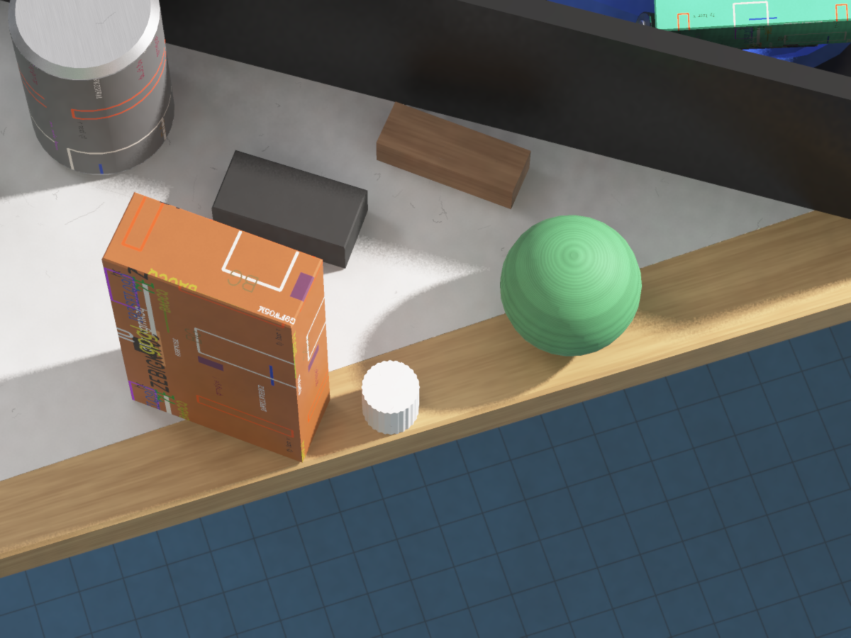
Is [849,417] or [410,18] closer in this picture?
[410,18]

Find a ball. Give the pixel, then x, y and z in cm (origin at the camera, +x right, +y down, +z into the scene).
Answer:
(570,285), at (7.0, -1.6, 139.7)

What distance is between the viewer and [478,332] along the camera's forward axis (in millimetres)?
1460

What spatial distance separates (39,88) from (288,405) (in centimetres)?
20.6

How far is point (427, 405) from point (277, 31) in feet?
0.68

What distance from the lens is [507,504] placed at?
7.292ft

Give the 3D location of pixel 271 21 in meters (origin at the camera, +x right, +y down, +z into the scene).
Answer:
(-0.078, -0.151, 1.472)

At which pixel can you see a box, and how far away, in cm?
(291,208), 145.9 cm

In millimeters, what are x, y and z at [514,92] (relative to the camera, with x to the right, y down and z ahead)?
(45, -115, 1467)

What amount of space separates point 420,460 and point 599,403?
0.15 metres

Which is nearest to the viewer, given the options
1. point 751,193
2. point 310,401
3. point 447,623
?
point 310,401

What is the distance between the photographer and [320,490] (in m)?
2.23

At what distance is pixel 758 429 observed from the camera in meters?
2.25

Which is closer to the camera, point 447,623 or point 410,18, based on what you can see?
point 410,18

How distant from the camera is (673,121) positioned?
144.7cm

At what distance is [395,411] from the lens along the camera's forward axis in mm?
1412

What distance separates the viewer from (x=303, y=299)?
4.214 feet

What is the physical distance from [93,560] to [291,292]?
0.96 meters

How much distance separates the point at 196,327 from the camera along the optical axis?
1321 millimetres
